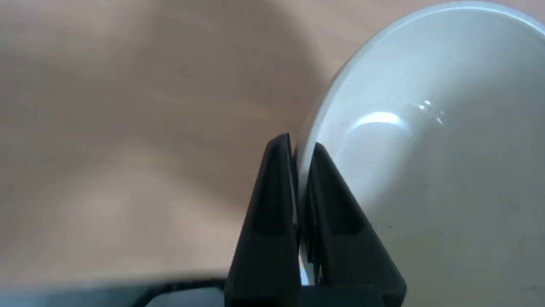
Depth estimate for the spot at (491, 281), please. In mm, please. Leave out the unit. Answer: 140
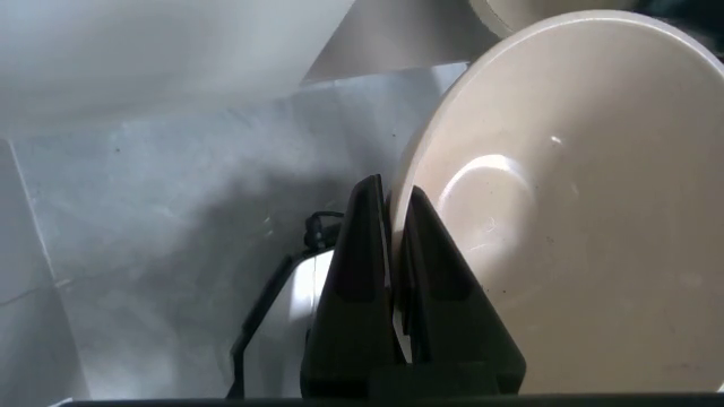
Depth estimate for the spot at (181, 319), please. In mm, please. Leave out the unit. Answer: 688
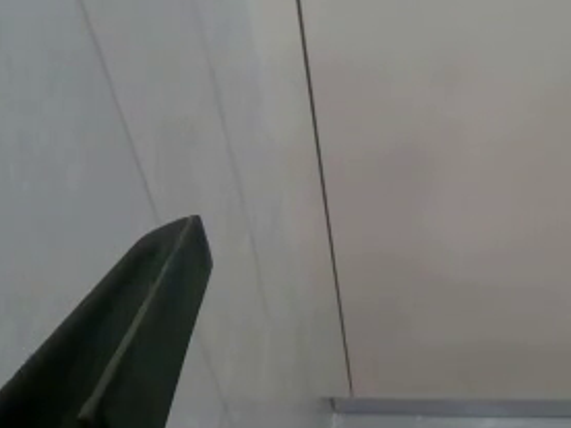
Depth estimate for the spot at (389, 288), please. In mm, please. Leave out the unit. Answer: 595
